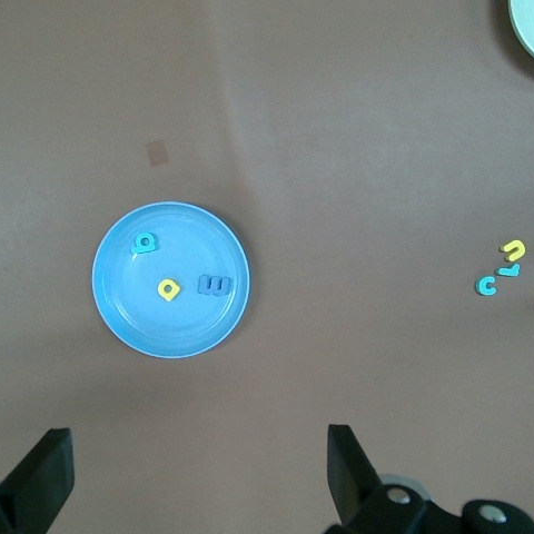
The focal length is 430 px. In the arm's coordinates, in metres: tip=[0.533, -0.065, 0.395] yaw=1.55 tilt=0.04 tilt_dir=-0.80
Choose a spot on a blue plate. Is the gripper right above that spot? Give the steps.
Blue plate: at (170, 269)
Spot straight below the gripper: (229, 285)
Gap right in the picture ≈ -0.076 m
Gap up in the picture ≈ 0.020 m
Picture right, in the arm's axes = (cos(yaw), sin(yaw)) = (cos(1.55), sin(1.55)) = (0.021, 1.000)
Picture up, in the arm's axes = (-sin(yaw), cos(yaw)) = (-1.000, 0.021)
Move = gap right × picture right + gap up × picture up = -0.076 × (0.021, 1.000) + 0.020 × (-1.000, 0.021) = (-0.022, -0.076) m
Target = tip + move = (0.533, -0.065) + (-0.022, -0.076) = (0.511, -0.141) m
Length of the move = √((-0.022)² + (-0.076)²) = 0.079 m
Lined up (within 0.02 m)? 0.079 ≥ 0.02, so no
